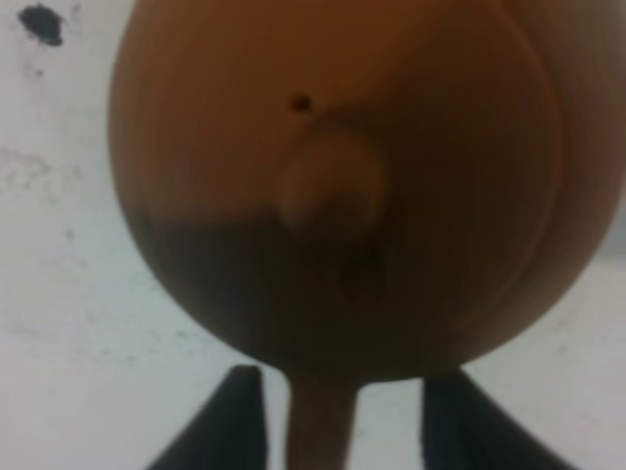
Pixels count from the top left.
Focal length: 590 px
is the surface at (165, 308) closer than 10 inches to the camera yes
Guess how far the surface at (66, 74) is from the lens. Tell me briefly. Around 6.3 inches.
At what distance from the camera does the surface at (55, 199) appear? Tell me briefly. Estimated at 6.9 inches.
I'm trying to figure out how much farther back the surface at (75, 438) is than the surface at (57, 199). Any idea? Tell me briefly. Depth difference is 1.3 inches.
